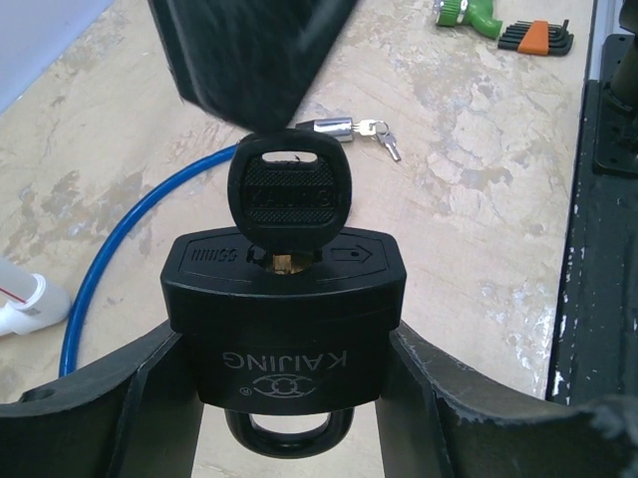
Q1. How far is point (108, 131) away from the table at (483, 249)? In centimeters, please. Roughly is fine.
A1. Approximately 45cm

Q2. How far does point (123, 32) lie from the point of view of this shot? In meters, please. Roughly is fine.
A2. Approximately 0.65m

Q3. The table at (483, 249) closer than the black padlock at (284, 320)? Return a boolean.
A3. False

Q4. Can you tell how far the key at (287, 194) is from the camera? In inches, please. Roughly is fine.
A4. Approximately 4in

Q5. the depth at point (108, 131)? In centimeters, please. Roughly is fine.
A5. Approximately 52cm

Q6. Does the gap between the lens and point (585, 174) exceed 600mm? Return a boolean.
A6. False

